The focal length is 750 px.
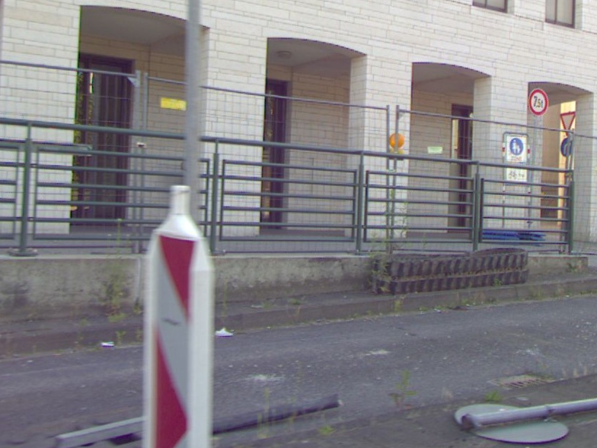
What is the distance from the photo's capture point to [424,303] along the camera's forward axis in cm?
865

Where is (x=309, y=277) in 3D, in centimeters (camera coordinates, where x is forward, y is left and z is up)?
(862, -12, -58)

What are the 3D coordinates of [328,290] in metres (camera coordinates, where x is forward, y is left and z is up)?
(8.52, -0.33, -0.71)

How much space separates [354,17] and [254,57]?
2.51 metres

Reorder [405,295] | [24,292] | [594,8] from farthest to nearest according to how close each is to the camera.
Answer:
[594,8] → [405,295] → [24,292]

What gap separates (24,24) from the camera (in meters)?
11.5

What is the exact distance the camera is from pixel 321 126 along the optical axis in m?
18.3

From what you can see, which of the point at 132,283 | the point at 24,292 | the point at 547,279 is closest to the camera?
the point at 24,292

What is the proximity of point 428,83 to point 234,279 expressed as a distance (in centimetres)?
1315

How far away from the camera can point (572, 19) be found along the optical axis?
19.0 metres

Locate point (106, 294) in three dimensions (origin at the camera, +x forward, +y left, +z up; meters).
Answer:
(7.23, 1.86, -0.65)

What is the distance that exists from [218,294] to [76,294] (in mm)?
1491

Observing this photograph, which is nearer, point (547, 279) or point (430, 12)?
point (547, 279)

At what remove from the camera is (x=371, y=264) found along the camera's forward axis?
8.85 metres

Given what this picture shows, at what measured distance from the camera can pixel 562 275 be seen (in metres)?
10.3

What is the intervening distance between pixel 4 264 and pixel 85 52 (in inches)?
373

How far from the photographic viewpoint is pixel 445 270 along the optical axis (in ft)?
30.2

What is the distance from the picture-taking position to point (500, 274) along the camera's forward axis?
32.1 ft

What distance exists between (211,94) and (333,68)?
5.38m

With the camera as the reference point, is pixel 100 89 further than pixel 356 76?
Yes

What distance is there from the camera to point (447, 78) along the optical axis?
19.3 metres

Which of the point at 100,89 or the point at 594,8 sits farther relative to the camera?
the point at 100,89

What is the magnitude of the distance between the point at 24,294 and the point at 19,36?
6.16 m
